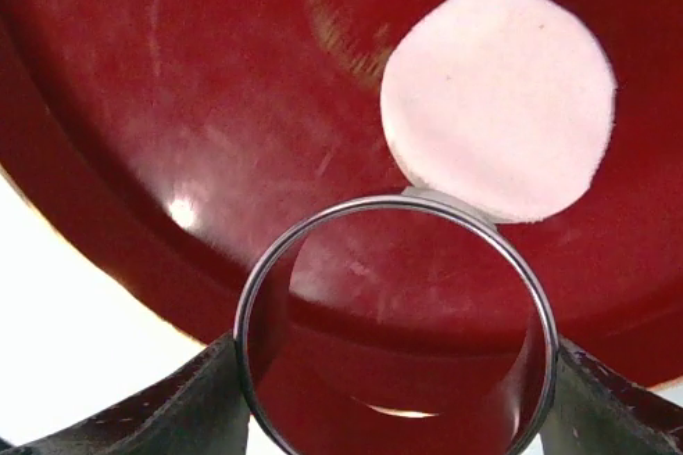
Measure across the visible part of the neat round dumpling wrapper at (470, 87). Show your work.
Physical size ≈ 6.3 cm
Edge pixels: (392, 53), (606, 146)
Apparent size = √((606 − 392)² + (146 − 53)²) = 233 px
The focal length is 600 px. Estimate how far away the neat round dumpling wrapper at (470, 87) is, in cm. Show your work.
Depth = focal length × physical size ÷ apparent size = 600 × 6.3 ÷ 233 = 16.2 cm
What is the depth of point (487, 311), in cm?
22.8
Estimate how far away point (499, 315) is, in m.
0.228
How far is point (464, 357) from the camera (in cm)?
24.2
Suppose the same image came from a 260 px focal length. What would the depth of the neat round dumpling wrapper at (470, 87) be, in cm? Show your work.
Depth = focal length × physical size ÷ apparent size = 260 × 6.3 ÷ 233 = 7.0 cm
